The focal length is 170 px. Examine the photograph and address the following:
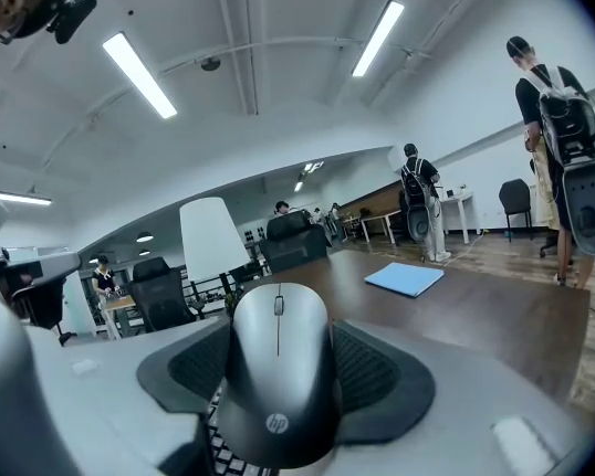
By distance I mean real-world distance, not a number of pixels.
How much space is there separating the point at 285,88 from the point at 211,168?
208.7 centimetres

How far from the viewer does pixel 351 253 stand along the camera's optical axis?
1.115 meters

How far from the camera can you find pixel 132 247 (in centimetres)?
436.4

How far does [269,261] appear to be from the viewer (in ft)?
4.323

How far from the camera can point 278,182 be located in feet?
19.962

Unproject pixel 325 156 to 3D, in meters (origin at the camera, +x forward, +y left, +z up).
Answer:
(3.135, -0.583, 1.626)

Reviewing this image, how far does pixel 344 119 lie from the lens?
3.200 metres

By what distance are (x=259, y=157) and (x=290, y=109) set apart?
1.301m

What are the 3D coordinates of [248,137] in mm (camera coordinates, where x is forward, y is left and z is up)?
(2838, 915, 1953)

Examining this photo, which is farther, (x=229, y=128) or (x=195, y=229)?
(x=229, y=128)

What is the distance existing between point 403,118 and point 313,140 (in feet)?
7.069

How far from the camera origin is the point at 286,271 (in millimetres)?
1162

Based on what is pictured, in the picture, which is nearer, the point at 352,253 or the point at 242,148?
the point at 352,253

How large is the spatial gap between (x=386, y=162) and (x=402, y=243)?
87.42 inches

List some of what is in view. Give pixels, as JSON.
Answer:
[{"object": "grey mouse", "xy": [279, 380]}]

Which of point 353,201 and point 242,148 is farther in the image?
point 353,201

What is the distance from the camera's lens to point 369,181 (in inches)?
203.51

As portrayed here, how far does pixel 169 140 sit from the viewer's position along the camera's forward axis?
249.6cm
